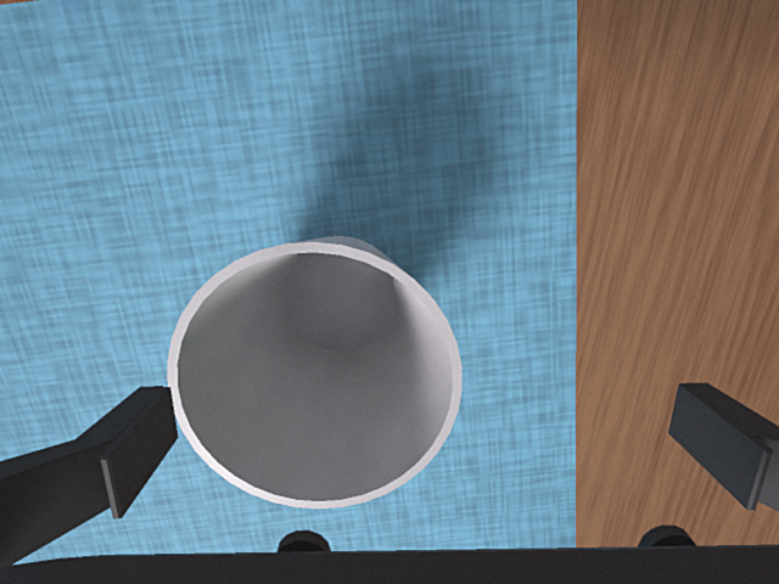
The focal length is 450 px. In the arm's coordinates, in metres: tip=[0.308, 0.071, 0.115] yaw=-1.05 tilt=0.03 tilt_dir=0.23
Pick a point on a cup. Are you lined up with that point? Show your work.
Cup: at (315, 374)
Going straight down, the gripper lands at: (400, 283)
Gap right in the picture ≈ -0.040 m
Gap up in the picture ≈ -0.049 m
Picture right, in the arm's axes = (cos(yaw), sin(yaw)) = (cos(-1.05), sin(-1.05)) = (0.498, -0.867)
Picture up, in the arm's axes = (-sin(yaw), cos(yaw)) = (0.867, 0.498)
Move = gap right · picture right + gap up · picture up = -0.040 · (0.498, -0.867) + (-0.049) · (0.867, 0.498) = (-0.062, 0.010) m
Goal = tip + move = (0.308, 0.071) + (-0.062, 0.010) = (0.246, 0.081) m
Distance to move = √((-0.062)² + 0.010²) = 0.063 m
Lined up (within 0.02 m)? 0.063 ≥ 0.02, so no
